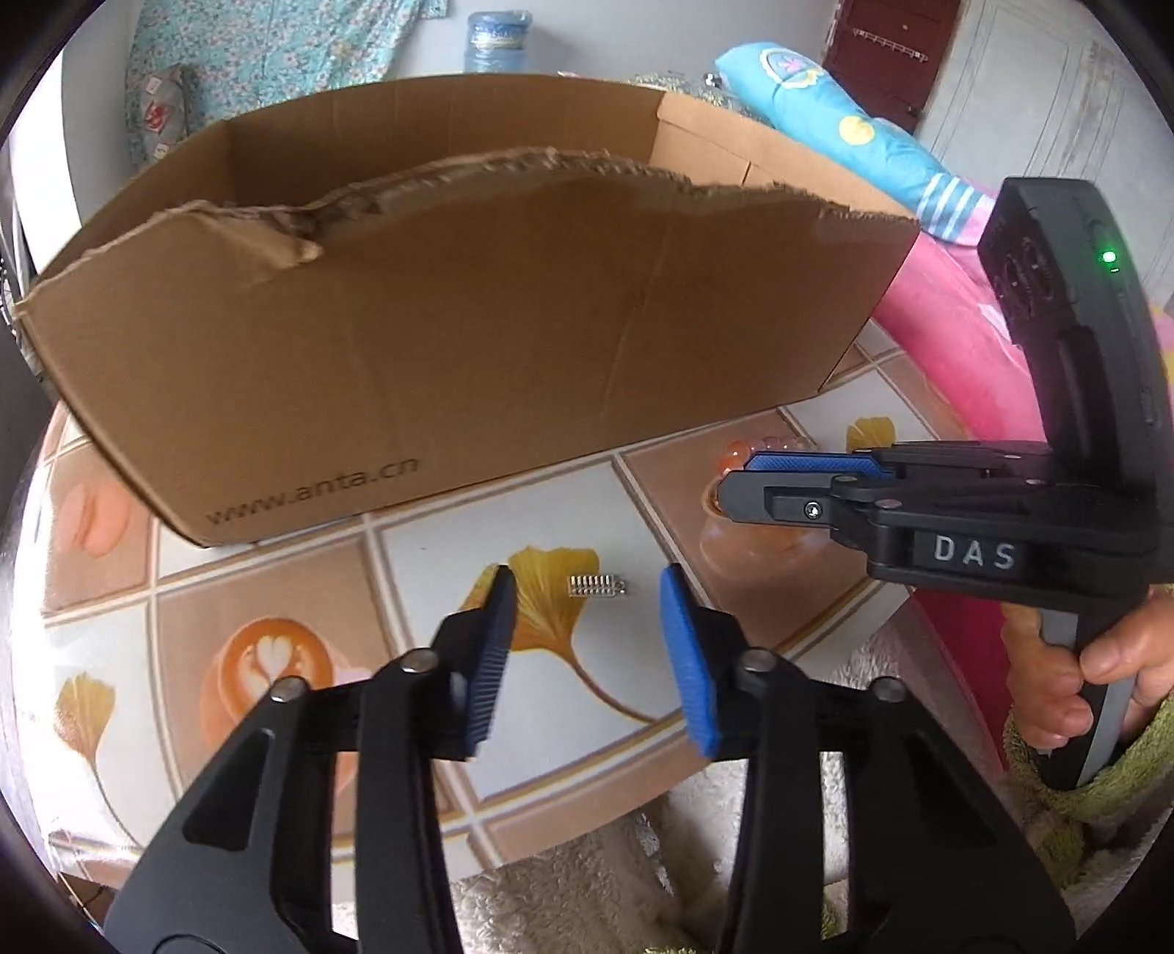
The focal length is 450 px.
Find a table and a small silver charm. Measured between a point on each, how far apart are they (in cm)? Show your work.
Table: at (441, 558), depth: about 13.9 cm
Small silver charm: at (596, 585), depth: about 14.3 cm
Gap across the image: about 5.1 cm
Depth gap = 14.3 - 13.9 = 0.4 cm
Distance = sqrt(gap across the image^2 + depth gap^2) = sqrt(5.1^2 + 0.4^2) = 5.1 cm
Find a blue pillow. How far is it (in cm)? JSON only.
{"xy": [830, 118], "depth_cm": 46.3}
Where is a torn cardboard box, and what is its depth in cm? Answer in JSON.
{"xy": [470, 353], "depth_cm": 10.7}
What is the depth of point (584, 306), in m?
0.110
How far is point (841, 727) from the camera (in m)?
0.062
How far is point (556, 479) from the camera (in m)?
0.165
